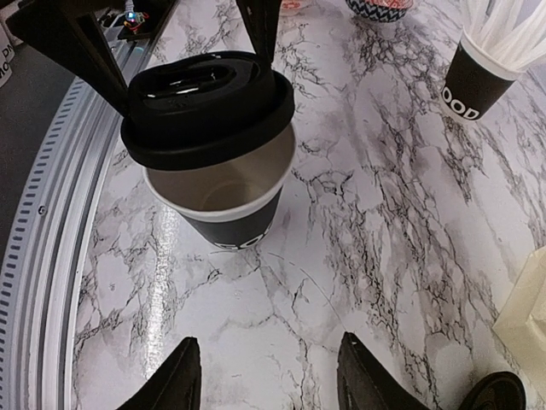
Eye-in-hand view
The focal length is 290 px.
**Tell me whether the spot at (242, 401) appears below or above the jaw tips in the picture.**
The spot at (242, 401) appears below the jaw tips in the picture.

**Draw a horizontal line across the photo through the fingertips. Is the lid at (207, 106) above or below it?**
In the photo, the lid at (207, 106) is above the fingertips.

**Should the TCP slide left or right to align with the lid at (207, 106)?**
Left, I think.

